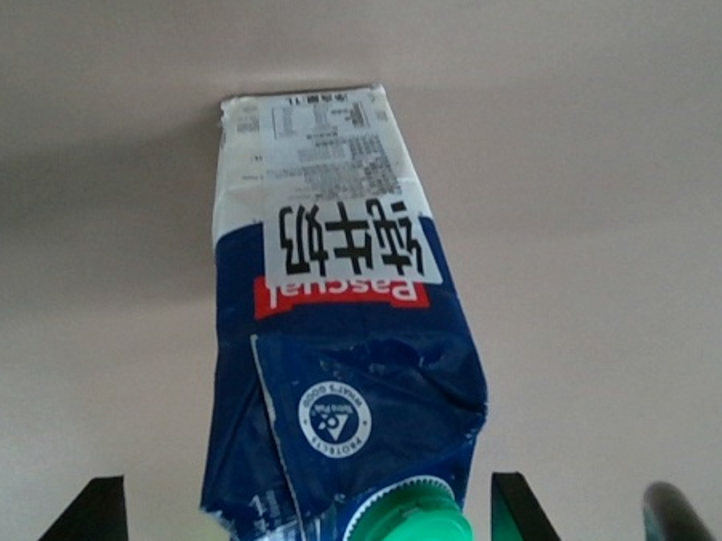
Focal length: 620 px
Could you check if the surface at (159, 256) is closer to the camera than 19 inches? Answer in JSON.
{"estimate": true}
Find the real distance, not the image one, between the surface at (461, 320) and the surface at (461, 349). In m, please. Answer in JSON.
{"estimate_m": 0.010}
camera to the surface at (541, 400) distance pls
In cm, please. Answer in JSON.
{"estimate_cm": 45.8}
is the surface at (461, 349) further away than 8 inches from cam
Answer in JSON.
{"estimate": false}
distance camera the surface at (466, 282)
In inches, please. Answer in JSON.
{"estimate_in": 14.6}
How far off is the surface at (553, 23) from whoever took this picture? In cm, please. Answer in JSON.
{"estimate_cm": 28.2}
